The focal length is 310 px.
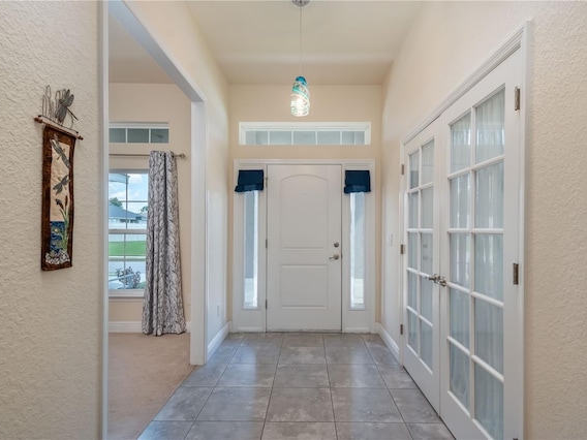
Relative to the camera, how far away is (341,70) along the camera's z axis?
3348 millimetres

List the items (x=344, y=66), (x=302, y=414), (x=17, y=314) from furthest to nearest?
(x=344, y=66) > (x=302, y=414) > (x=17, y=314)

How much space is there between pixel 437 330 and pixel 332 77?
282 centimetres

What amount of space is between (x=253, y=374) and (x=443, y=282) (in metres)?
1.71

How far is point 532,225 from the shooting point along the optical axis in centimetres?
120

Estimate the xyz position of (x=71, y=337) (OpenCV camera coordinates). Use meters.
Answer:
(-0.83, 0.44, 1.18)

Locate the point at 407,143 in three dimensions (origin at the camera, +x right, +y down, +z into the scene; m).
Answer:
(1.01, -0.68, 2.70)

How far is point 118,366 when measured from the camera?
2.81m

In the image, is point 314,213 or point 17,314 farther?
point 314,213

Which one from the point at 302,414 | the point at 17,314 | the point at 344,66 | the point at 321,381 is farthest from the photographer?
the point at 344,66

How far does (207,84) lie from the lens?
2.89 meters

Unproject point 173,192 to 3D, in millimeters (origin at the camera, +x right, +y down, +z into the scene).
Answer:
(-1400, -320, 3633)

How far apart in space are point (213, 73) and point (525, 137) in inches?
110

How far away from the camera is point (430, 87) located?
2.22m

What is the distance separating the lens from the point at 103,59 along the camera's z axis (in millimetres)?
1341

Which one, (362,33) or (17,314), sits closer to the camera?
(17,314)

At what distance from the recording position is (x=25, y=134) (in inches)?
38.3

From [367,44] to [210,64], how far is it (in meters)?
1.51

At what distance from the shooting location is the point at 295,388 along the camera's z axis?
2.38m

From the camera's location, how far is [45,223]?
104 centimetres

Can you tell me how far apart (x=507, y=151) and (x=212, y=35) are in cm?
258

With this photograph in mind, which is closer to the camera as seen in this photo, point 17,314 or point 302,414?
point 17,314

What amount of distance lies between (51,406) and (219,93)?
2995 millimetres
